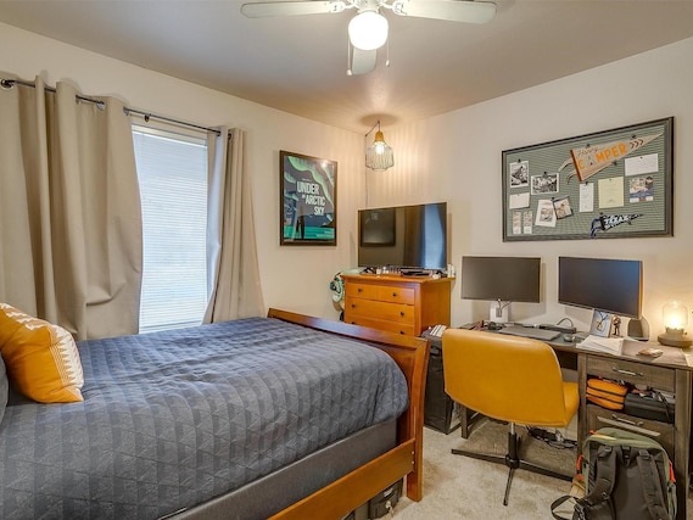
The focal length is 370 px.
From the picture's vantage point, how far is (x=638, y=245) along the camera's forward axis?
2313 mm

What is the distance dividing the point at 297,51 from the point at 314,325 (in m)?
1.73

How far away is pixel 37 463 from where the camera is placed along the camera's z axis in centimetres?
95

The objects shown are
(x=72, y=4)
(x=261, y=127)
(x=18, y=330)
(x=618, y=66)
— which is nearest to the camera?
(x=18, y=330)

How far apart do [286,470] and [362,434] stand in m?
0.41

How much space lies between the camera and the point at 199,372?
5.20ft

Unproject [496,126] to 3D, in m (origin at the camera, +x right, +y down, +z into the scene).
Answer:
(1.19, -1.07, 2.95)

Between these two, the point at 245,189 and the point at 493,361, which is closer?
the point at 493,361

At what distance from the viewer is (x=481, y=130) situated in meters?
3.03

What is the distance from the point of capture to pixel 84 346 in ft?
6.45

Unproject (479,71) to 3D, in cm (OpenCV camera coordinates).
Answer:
(90, -128, 251)

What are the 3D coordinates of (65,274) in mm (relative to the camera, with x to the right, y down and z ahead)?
(-1647, 85, 2166)

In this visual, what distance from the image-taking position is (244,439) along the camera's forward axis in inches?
51.5

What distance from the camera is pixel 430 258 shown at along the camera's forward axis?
10.4 ft

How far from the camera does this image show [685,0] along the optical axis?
181cm

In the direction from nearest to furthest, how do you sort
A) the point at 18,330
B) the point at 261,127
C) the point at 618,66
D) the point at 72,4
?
the point at 18,330
the point at 72,4
the point at 618,66
the point at 261,127

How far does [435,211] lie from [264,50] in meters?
1.76

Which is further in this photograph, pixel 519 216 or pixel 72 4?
pixel 519 216

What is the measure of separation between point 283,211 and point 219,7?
5.27 ft

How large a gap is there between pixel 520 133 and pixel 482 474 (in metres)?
2.37

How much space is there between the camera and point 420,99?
2934 millimetres

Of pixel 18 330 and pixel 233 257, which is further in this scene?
pixel 233 257

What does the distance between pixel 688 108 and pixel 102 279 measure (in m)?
3.63
